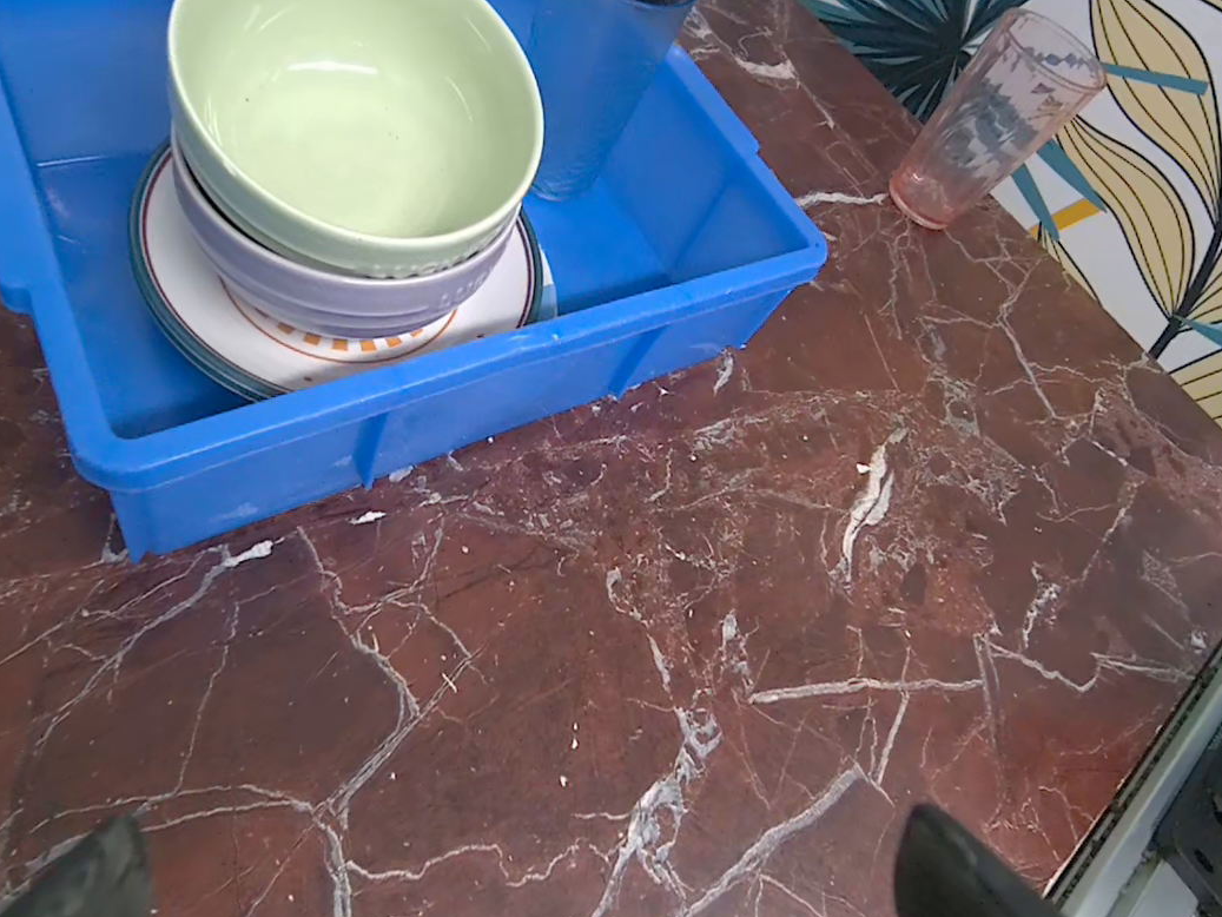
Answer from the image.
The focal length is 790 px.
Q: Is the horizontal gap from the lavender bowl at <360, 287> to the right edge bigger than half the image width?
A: yes
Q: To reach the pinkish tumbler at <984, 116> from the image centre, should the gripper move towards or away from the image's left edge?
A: away from
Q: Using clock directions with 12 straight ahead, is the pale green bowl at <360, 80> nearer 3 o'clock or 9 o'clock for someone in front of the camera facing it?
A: 3 o'clock
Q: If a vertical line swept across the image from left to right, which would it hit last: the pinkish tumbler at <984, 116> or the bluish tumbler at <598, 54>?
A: the pinkish tumbler
